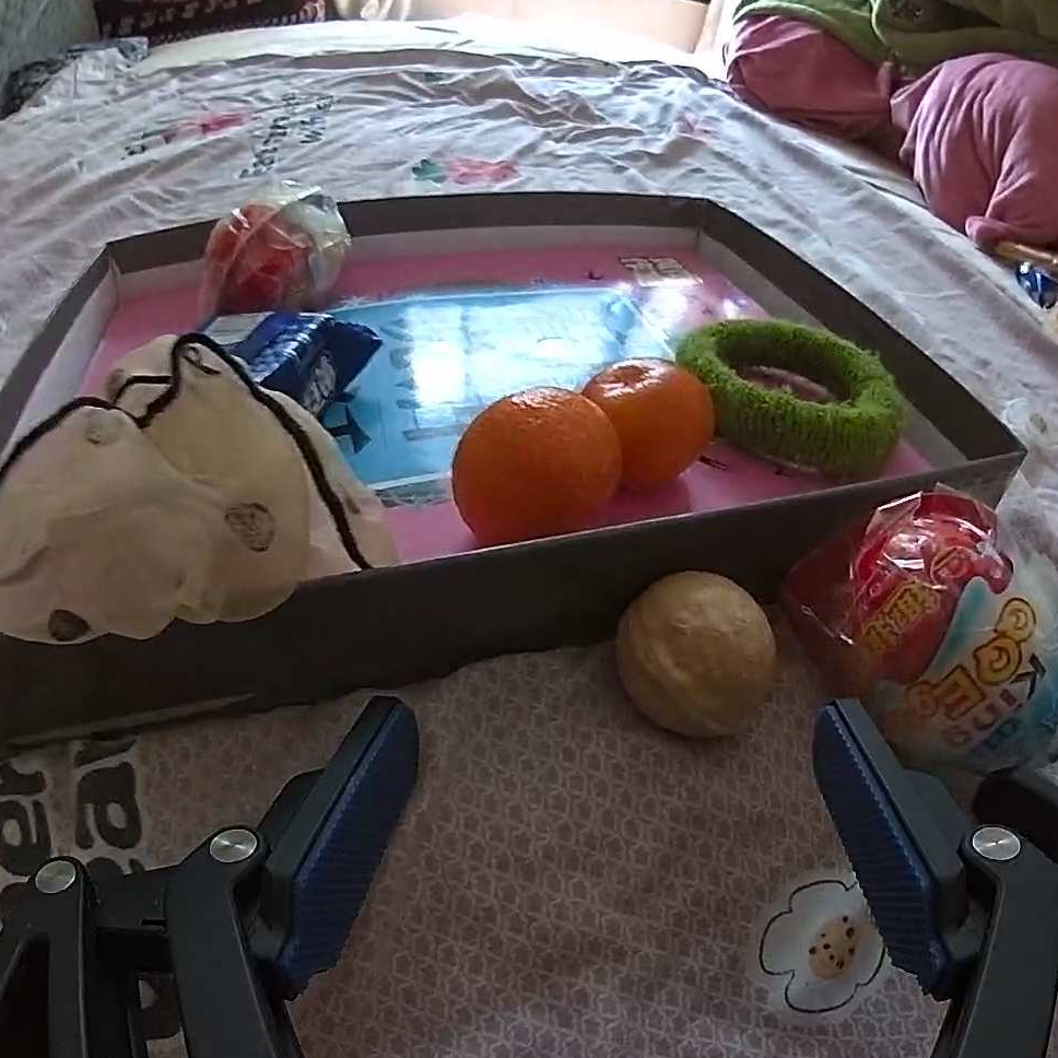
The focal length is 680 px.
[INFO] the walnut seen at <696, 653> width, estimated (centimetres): 3.3
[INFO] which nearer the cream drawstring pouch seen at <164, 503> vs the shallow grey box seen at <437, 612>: cream drawstring pouch
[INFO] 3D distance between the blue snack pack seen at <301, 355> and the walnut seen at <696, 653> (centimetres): 13.4
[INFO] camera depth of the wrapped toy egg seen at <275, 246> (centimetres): 19.8
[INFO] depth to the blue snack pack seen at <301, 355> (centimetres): 16.9
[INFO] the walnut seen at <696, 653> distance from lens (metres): 0.126
